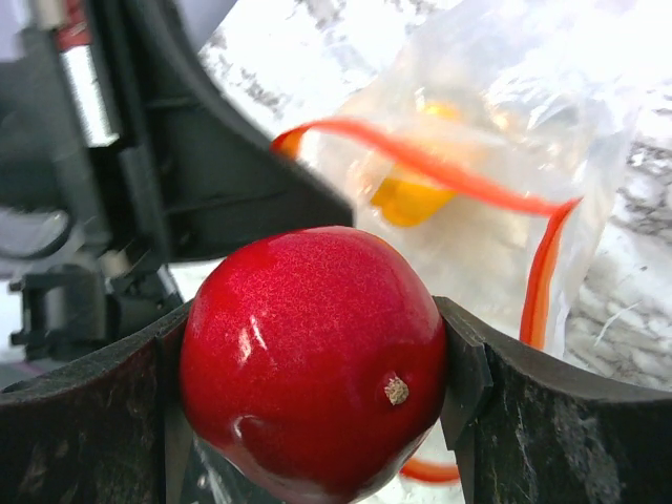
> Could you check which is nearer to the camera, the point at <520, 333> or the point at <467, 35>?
The point at <520, 333>
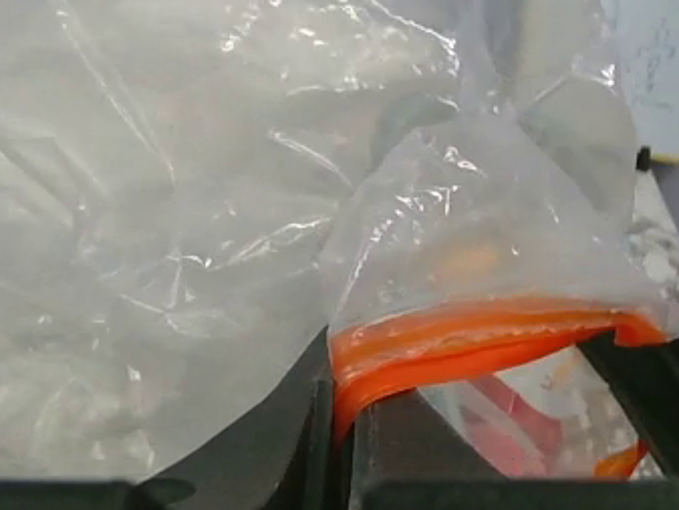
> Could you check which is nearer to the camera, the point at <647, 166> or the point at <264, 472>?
The point at <264, 472>
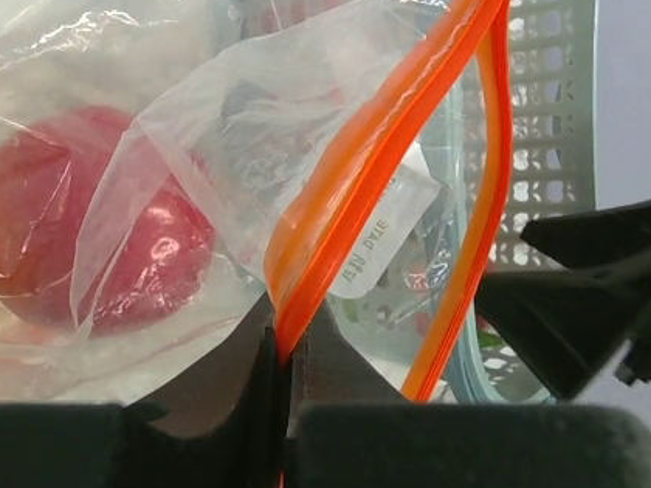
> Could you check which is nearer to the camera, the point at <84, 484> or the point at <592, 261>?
The point at <84, 484>
